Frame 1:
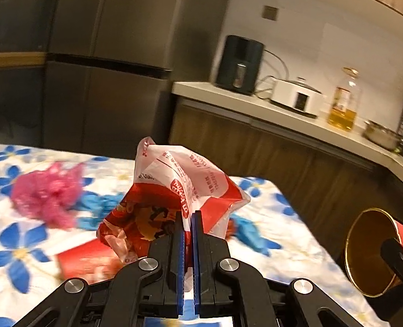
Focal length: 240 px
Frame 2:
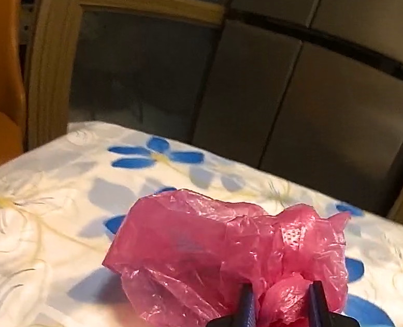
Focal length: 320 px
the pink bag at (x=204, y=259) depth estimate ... 11.9 cm
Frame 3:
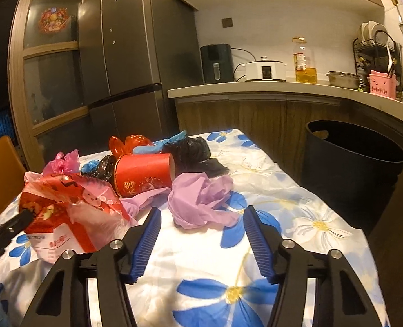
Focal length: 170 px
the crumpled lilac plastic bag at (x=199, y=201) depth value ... 20.1 cm
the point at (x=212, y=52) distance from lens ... 102.4 cm
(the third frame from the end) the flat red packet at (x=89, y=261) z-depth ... 19.3 cm
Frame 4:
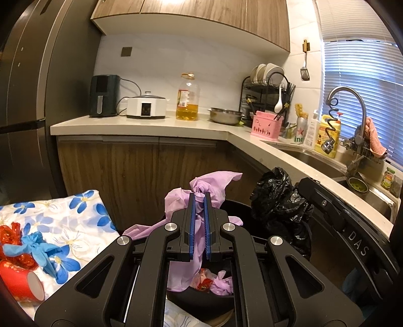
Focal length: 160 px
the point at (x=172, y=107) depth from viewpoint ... 118.4 cm
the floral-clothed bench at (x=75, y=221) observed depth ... 26.0 cm
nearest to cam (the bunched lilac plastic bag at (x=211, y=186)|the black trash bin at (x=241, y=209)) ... The bunched lilac plastic bag
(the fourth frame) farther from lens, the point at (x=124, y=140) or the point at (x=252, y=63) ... The point at (x=252, y=63)
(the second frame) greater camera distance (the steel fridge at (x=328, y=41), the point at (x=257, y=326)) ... The steel fridge at (x=328, y=41)
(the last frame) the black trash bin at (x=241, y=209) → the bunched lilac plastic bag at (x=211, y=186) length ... 21.4 cm
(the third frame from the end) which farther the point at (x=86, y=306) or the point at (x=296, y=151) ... The point at (x=296, y=151)
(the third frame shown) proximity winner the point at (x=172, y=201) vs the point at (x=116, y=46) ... The point at (x=172, y=201)
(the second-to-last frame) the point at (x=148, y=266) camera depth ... 15.4 cm
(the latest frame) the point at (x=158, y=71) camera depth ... 105.4 cm
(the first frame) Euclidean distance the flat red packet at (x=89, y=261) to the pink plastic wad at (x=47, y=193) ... 12.9 cm
